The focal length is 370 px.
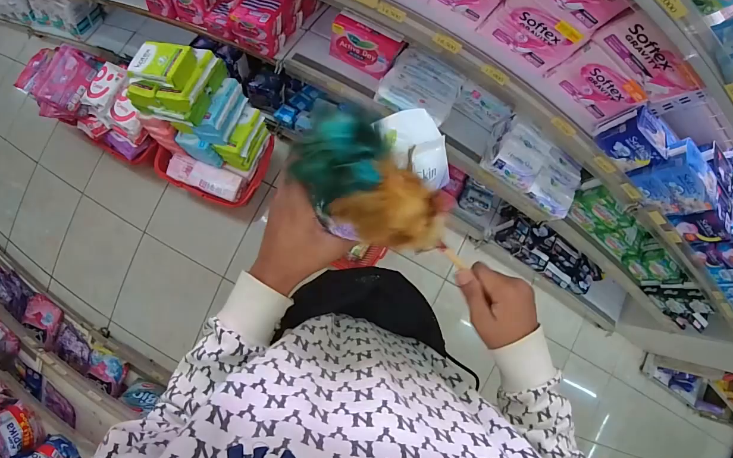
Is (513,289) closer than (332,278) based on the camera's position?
Yes

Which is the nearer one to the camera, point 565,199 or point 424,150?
point 424,150

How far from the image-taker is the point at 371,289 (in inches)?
19.18

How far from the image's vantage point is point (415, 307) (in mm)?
488

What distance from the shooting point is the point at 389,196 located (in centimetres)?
29.6

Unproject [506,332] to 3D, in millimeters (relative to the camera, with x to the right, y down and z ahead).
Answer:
(146, 106, 351)

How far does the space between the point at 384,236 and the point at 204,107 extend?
67.9 cm

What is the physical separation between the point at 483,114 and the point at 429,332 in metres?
0.667

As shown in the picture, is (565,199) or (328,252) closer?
(328,252)

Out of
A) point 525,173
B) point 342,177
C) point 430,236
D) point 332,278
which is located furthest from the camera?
point 525,173

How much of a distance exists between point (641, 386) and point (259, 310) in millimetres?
2099

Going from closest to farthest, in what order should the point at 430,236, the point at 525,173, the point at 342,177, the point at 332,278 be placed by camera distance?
the point at 342,177 → the point at 430,236 → the point at 332,278 → the point at 525,173

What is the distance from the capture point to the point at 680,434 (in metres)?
1.414

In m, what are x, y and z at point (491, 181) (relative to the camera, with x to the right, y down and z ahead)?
(0.329, -0.134, 0.932)

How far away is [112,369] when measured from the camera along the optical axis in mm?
910

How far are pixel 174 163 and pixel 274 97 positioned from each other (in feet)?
1.213

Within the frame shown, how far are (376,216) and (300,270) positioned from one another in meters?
0.100

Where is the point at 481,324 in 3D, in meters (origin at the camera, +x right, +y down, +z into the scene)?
(0.119, 0.098, 0.357)

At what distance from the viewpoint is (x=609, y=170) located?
0.616 metres

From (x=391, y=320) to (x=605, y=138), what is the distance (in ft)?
1.732

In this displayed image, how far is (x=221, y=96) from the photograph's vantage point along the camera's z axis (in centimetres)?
79.3

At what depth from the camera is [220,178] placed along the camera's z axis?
1020mm

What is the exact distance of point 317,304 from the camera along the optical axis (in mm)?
481
